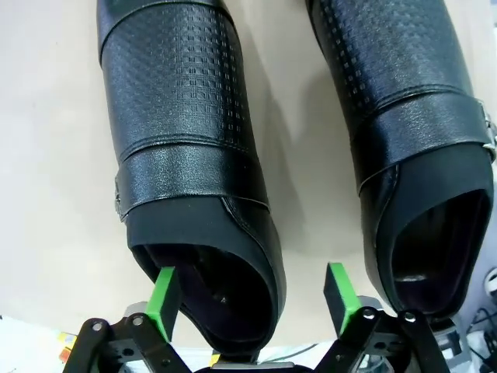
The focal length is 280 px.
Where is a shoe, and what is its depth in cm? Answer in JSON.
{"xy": [192, 203], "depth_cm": 11.1}
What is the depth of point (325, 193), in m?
0.204
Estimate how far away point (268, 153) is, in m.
0.192
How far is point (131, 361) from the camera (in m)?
0.088
